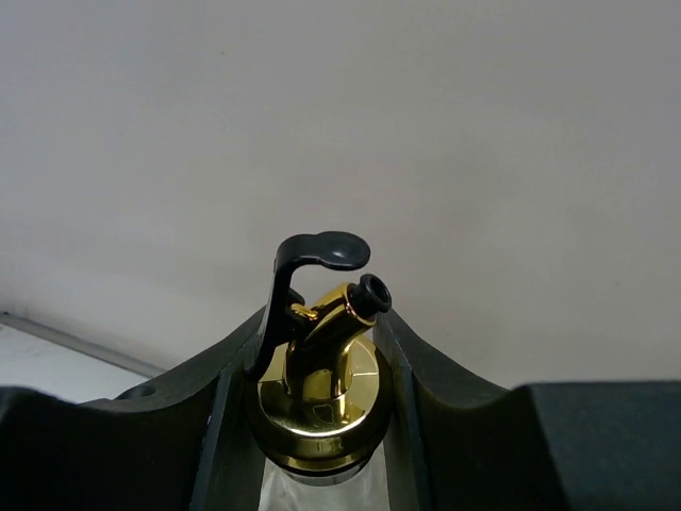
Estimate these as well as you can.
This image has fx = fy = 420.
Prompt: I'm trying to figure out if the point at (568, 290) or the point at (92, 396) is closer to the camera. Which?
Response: the point at (568, 290)

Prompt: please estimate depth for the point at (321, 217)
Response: 367 millimeters

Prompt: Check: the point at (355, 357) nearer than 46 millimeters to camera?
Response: no

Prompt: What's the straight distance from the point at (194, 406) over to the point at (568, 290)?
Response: 320 millimeters

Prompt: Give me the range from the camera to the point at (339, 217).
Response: 359 millimeters

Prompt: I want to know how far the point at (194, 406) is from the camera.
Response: 67 millimeters

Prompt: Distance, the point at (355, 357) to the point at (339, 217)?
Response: 254 millimeters

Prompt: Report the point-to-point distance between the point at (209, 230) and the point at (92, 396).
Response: 450 millimeters

